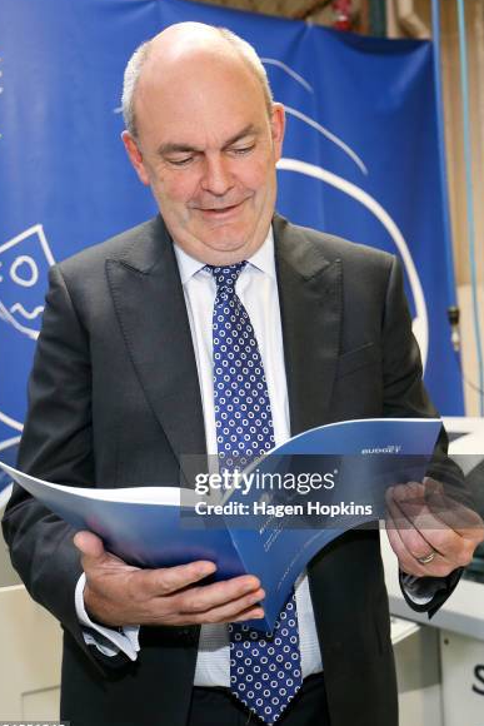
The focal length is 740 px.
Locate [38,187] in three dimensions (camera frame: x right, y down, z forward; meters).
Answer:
(-0.60, -0.52, 2.18)

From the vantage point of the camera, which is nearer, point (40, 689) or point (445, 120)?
point (40, 689)

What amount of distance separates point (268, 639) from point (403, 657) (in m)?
0.98

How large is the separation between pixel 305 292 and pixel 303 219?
1.68 metres

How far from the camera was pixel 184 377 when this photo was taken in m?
0.96

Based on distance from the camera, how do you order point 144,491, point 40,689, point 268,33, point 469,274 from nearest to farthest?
point 144,491 < point 40,689 < point 268,33 < point 469,274

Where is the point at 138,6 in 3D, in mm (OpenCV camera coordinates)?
(-331, -1134, 2350)

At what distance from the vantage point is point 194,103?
0.97m

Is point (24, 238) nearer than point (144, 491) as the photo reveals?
No

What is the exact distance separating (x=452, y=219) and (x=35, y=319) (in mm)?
1806

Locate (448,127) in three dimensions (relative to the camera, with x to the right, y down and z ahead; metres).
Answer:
(0.86, -0.98, 3.07)

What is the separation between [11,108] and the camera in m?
2.14

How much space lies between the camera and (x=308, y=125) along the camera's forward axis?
8.81 ft

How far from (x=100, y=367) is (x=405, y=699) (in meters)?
1.31

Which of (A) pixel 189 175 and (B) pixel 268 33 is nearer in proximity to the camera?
(A) pixel 189 175

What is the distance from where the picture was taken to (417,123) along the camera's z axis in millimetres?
2973

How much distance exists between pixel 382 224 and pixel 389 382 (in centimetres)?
190

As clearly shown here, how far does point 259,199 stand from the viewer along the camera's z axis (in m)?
1.03

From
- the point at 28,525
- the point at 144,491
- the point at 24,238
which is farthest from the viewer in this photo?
the point at 24,238

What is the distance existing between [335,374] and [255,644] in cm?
37

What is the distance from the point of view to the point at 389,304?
3.56 ft

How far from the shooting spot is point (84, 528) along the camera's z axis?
0.77 meters

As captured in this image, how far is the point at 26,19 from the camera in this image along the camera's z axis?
2130mm
